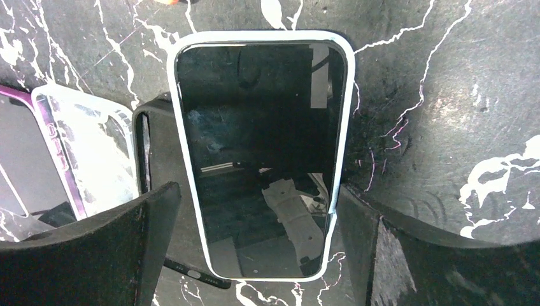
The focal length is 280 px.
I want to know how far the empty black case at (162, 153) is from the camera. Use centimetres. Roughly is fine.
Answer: 18 centimeters
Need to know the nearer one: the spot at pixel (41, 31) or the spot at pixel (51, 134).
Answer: the spot at pixel (41, 31)
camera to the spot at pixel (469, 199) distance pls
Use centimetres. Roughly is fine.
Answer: 13 centimeters
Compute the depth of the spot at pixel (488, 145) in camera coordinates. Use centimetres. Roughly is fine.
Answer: 12 centimeters
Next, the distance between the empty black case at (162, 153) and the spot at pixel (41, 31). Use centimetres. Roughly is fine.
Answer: 10 centimeters
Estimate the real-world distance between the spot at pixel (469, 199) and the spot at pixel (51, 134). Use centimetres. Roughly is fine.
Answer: 26 centimeters
